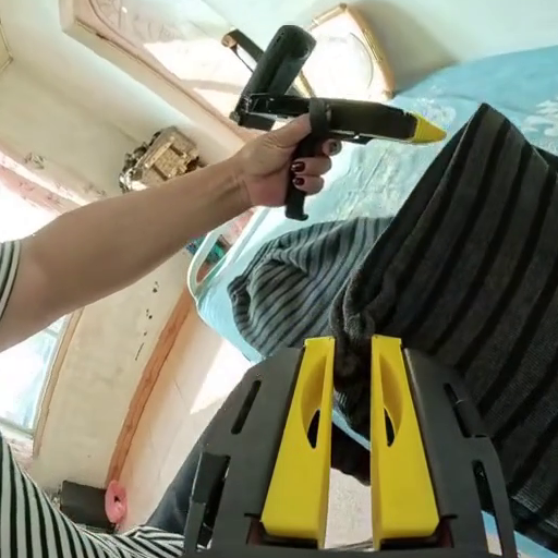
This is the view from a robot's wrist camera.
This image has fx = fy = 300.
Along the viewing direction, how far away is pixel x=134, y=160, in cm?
198.5 centimeters

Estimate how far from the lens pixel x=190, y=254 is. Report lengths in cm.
277.1 centimeters

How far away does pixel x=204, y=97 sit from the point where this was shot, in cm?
161.9 centimeters

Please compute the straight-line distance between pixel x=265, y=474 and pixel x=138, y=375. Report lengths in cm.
298.2 centimeters

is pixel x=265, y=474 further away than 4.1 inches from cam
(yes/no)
no

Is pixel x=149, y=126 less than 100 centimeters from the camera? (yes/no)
no

